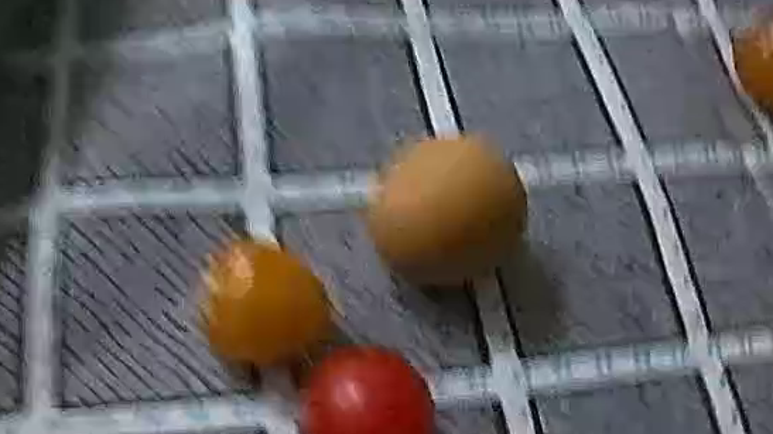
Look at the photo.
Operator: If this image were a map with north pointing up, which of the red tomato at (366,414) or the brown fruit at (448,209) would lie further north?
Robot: the brown fruit
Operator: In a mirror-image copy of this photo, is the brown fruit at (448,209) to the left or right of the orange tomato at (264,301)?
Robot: left
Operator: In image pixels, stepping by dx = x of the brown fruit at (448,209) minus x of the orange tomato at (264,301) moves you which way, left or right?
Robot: right
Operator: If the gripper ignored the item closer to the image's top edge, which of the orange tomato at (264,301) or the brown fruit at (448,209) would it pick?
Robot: the orange tomato
